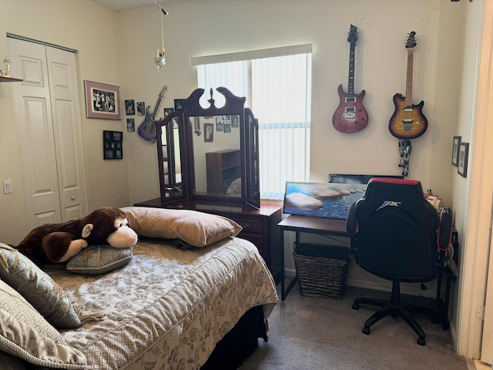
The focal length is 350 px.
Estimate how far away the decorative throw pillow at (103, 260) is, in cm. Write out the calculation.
Opposite edges: (69, 260), (131, 260)
True size ~ 30.5 cm
Size in pixels = 131 - 69 = 62 px
Distance from the camera = focal length * true size / size in pixels = 350 * 30.5 / 62 = 172.2 cm
